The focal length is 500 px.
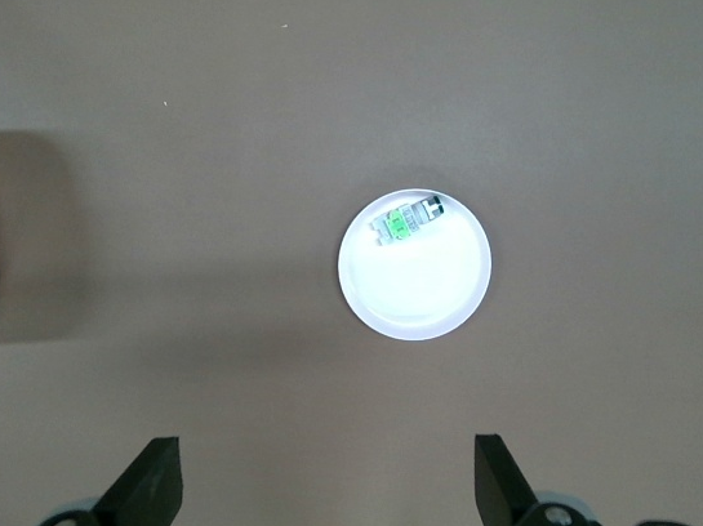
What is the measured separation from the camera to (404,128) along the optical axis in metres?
0.595

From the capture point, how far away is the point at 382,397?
639 mm

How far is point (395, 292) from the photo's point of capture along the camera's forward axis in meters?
0.618

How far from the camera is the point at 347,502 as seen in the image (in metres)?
0.658

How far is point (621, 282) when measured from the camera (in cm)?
61.8

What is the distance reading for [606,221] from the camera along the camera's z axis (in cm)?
60.8

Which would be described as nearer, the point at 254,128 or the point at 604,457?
the point at 254,128

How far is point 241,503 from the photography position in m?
0.658

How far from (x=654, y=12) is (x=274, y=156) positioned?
480 mm

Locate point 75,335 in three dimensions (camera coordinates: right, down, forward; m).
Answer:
(-0.346, 0.091, 0.628)

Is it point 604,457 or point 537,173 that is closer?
point 537,173

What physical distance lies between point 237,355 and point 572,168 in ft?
1.552

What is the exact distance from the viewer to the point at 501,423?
0.643 meters

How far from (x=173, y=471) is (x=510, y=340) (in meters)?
0.545

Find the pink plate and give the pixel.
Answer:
(422, 293)

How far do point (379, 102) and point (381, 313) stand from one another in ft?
0.838

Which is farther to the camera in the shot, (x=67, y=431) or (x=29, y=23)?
(x=67, y=431)

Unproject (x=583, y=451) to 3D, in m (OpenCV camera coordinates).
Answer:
(0.306, 0.249, 0.648)
